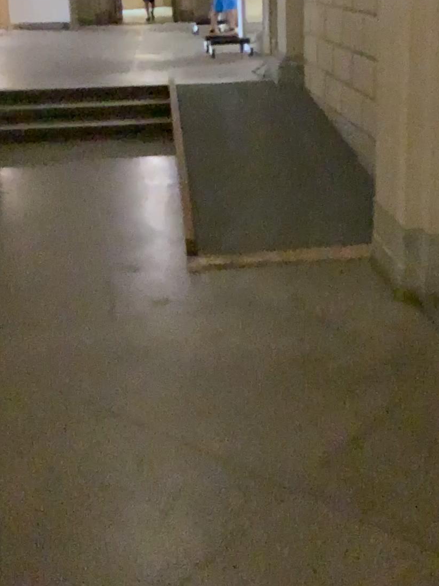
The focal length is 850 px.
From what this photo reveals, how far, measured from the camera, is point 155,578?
7.34 feet

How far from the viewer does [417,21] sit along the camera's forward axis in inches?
137

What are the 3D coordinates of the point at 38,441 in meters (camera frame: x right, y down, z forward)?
(-0.59, 0.48, 2.87)

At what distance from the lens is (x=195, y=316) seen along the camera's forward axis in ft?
12.4

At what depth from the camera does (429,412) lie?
2.92 metres

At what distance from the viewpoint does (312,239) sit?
4690 mm

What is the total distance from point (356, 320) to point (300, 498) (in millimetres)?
1294

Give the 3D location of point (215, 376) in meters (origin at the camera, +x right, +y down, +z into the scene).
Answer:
(-0.01, 0.31, 3.24)

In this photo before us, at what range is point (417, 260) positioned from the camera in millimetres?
3847

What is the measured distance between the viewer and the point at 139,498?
2557 millimetres

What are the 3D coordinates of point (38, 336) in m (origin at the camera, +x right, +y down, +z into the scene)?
(-0.76, 0.18, 3.65)

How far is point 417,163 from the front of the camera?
3.68 m

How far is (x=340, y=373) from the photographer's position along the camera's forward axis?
3.23 m
